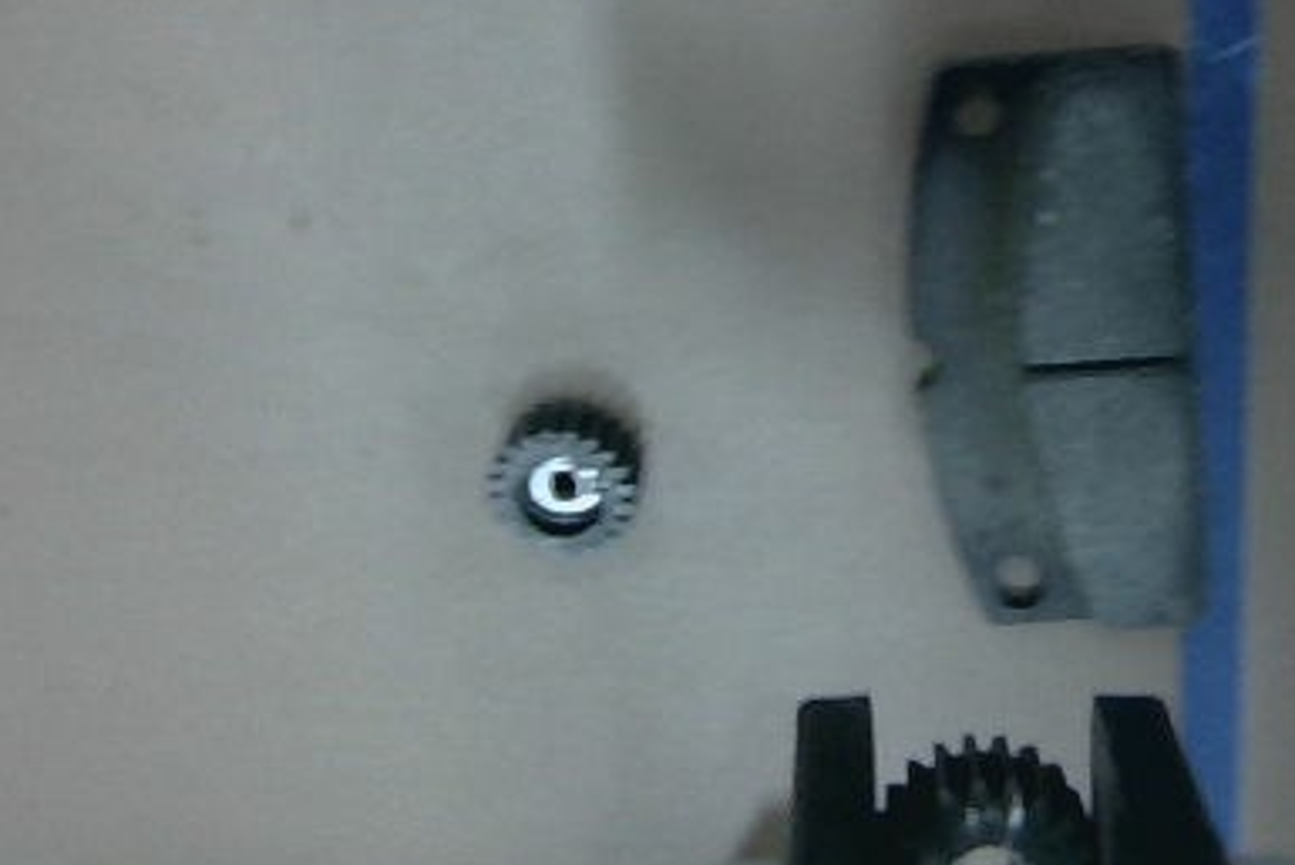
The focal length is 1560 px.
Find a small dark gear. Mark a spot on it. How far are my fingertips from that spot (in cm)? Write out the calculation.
Where the fingertips would meet: pixel (980, 795), depth: about 16.0 cm
Small dark gear: pixel (570, 462), depth: about 23.1 cm
Forward = object depth - fingertip depth = 23.1 - 16.0 = 7.1 cm
Right of the fingertips: about -5.5 cm
Down from the fingertips: about -2.4 cm
Distance = sqrt(forward^2 + right^2 + down^2) = sqrt(7.1^2 + (-5.5)^2 + (-2.4)^2) = 9.3 cm
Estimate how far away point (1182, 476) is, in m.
0.229
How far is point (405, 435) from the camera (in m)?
0.237
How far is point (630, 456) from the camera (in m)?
0.236
